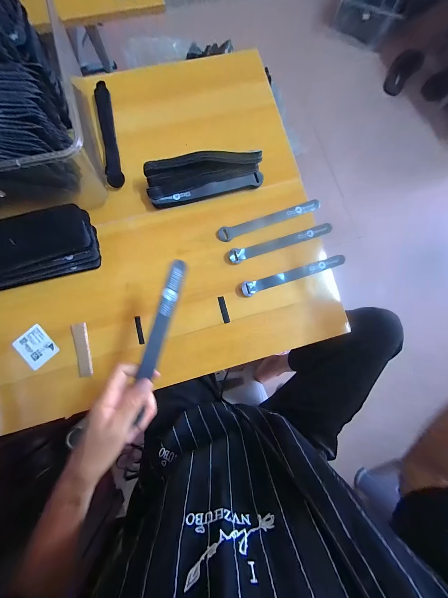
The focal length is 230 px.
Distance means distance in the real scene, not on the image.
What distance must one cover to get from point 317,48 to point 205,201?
1372 mm

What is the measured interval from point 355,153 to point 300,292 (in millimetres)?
1456

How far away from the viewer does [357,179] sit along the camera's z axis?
1463 mm

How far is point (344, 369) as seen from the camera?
0.477m

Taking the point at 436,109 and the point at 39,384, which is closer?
the point at 39,384

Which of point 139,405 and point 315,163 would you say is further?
point 315,163

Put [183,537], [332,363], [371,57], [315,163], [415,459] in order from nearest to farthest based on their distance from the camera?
[183,537]
[415,459]
[332,363]
[315,163]
[371,57]

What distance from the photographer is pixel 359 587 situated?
16.8cm

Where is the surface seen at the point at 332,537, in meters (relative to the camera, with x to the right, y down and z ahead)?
(0.095, 0.208, 0.200)

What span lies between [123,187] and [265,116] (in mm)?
316

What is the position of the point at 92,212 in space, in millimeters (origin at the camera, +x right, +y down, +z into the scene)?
(-229, -150, 397)

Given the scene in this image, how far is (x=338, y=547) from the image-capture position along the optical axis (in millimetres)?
192

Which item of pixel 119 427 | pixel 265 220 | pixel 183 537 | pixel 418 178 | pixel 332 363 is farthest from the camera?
pixel 418 178

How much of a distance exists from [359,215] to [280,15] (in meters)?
1.109

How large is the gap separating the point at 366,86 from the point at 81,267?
1.582m

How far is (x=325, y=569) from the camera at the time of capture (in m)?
0.179

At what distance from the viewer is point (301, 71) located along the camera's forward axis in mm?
1211

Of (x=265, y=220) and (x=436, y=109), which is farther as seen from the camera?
(x=436, y=109)

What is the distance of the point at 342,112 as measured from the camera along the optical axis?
1262 millimetres

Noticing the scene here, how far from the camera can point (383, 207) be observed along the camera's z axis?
1.452m

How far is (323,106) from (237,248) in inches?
55.84

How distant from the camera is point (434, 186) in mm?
1182

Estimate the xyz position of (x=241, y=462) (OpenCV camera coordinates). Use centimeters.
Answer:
(2.4, 23.0, 32.2)
